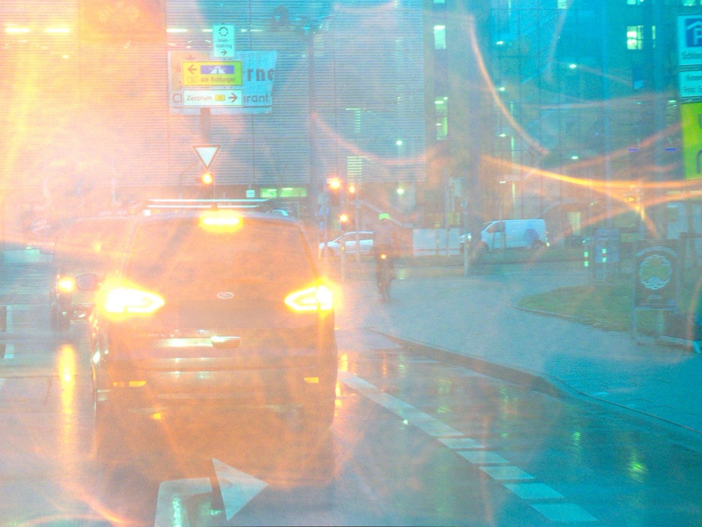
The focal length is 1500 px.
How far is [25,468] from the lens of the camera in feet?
33.8

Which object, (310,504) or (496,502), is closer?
(496,502)

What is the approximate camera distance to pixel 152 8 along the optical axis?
3978 cm

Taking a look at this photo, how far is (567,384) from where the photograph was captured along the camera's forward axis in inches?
679

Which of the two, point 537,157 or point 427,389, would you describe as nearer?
point 427,389

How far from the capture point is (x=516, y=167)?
17263 mm

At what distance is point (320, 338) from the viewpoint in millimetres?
10740

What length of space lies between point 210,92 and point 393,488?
30500 mm

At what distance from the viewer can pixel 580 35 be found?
17168 mm

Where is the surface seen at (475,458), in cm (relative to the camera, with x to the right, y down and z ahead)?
(87, 136, 1054)

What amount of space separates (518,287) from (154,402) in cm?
761

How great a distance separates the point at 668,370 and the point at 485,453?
22.1 feet

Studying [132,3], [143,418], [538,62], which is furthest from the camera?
[132,3]

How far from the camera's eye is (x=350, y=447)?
1069cm

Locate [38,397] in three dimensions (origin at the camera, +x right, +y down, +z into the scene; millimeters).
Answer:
(-2186, 928, 10474)

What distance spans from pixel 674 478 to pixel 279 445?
975 cm

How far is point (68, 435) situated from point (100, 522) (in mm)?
640

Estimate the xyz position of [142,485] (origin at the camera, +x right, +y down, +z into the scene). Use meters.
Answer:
(-1.45, 1.53, 10.43)

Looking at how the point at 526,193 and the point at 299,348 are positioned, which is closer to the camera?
the point at 299,348

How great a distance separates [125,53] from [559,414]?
2520 centimetres

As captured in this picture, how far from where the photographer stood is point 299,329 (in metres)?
10.6

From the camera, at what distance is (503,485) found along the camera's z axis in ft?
31.0

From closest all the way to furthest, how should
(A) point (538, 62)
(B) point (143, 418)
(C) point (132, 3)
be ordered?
(B) point (143, 418) < (A) point (538, 62) < (C) point (132, 3)
